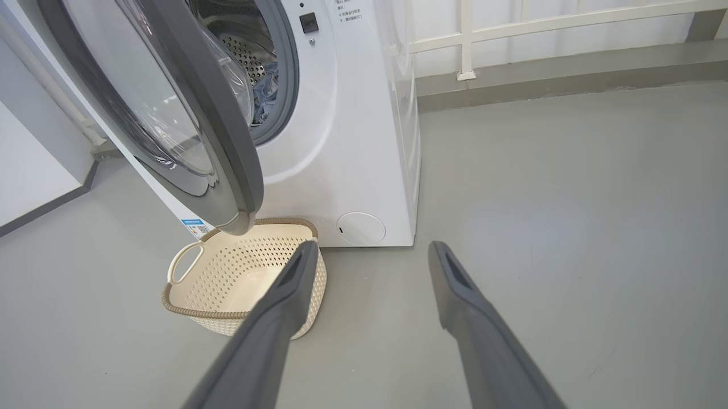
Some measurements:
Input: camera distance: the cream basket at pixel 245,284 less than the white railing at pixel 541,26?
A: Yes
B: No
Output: A
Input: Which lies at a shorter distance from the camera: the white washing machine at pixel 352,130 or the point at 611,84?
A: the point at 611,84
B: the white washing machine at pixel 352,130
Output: B
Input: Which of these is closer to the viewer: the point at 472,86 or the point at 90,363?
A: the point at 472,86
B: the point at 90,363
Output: B
